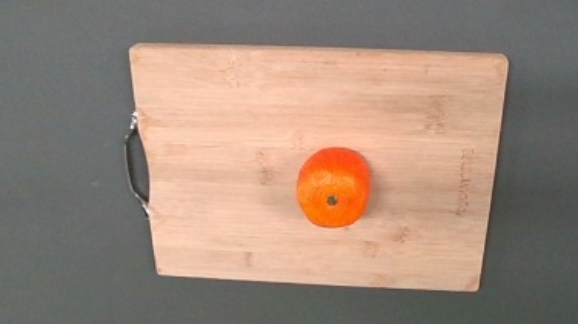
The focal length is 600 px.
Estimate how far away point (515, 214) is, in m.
0.571
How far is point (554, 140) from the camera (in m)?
0.541
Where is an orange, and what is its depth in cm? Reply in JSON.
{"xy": [335, 175], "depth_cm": 50.6}
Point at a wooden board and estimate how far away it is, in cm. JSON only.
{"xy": [232, 117], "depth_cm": 54.4}
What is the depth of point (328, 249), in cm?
59.0
